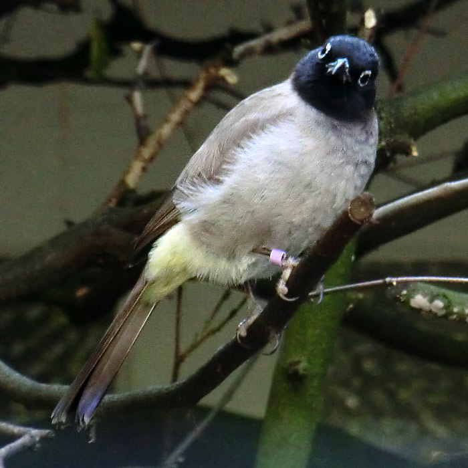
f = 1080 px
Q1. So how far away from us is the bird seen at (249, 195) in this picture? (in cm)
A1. 38.6

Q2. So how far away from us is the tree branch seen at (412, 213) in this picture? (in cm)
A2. 46.0

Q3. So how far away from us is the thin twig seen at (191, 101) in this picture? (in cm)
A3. 51.0

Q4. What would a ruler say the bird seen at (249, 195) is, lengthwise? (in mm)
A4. 181

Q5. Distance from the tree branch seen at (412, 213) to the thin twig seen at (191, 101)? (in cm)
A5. 12.1

